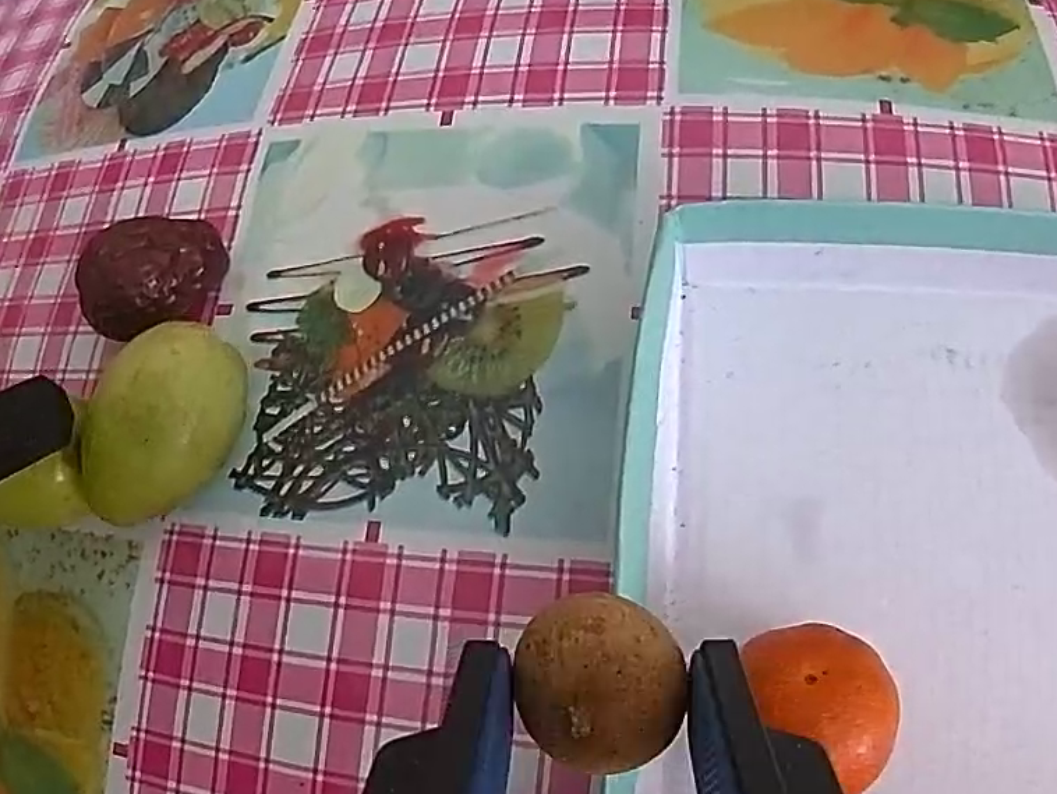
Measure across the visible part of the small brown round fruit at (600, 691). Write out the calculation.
Actual size ≈ 2.6 cm
Endpoints: (600, 593), (600, 772)
Size in the image = 772 − 593 = 179 px
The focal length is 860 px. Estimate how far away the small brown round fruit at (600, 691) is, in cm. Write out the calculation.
Distance = focal length × actual size ÷ size in the image = 860 × 2.6 ÷ 179 = 12.5 cm
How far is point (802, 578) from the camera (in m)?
0.181
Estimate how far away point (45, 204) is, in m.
0.255
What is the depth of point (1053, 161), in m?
0.204
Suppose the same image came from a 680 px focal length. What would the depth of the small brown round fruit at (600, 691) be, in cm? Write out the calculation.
Distance = focal length × actual size ÷ size in the image = 680 × 2.6 ÷ 179 = 9.9 cm
